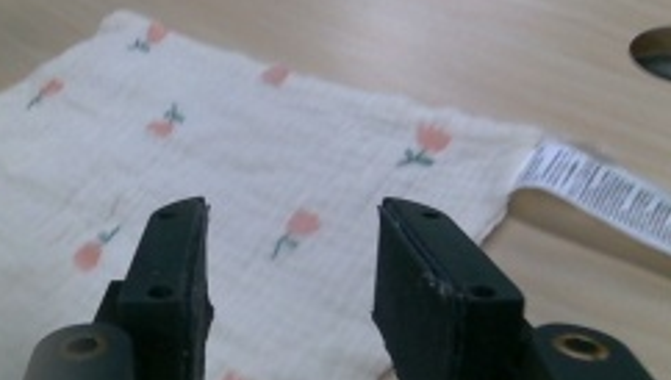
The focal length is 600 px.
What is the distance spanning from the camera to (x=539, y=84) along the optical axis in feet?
1.044

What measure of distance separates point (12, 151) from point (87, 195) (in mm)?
65

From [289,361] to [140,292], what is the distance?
0.519 ft

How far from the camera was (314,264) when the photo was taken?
0.250 m

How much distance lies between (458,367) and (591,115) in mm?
253

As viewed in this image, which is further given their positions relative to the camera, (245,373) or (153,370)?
(245,373)

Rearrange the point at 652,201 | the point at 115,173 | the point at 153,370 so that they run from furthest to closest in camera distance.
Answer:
the point at 115,173 > the point at 652,201 > the point at 153,370

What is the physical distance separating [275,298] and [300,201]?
0.171ft

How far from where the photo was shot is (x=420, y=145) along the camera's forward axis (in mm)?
294

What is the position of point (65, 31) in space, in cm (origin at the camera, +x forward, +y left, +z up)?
(38.9, 18.3, 10.8)

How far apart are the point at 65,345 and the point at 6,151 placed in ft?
0.949

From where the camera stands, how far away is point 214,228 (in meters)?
0.265

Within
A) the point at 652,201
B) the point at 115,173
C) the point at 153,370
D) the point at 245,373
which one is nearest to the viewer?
the point at 153,370

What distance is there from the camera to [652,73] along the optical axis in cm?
32.3

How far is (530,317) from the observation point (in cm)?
23.0

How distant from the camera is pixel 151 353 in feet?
0.228

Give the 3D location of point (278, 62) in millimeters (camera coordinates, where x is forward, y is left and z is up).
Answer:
(346, 33, 73)

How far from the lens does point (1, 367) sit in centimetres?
21.6

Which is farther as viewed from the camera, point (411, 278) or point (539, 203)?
point (539, 203)

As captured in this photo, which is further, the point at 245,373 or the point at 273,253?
the point at 273,253

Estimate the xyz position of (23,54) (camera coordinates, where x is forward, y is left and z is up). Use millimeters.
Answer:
(375, 206, 91)

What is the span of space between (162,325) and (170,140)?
0.824 feet

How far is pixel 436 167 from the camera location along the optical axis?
0.284 metres
